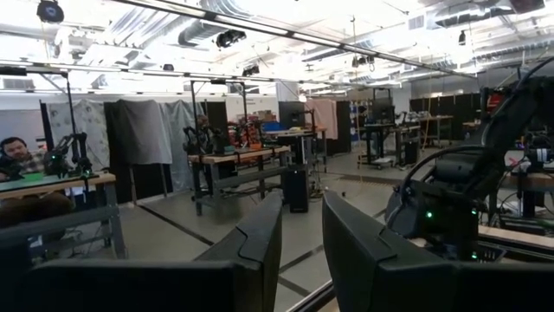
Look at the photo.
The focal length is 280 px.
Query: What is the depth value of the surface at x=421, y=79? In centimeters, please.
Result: 541.4cm from the camera.
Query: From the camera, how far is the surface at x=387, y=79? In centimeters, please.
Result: It's 560.8cm away.
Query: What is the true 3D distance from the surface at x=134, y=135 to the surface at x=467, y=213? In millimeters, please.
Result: I'd say 5255mm.
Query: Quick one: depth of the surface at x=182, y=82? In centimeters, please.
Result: 552.3cm or so.
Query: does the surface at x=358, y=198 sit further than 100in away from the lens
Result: yes
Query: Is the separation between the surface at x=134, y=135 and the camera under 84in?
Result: no
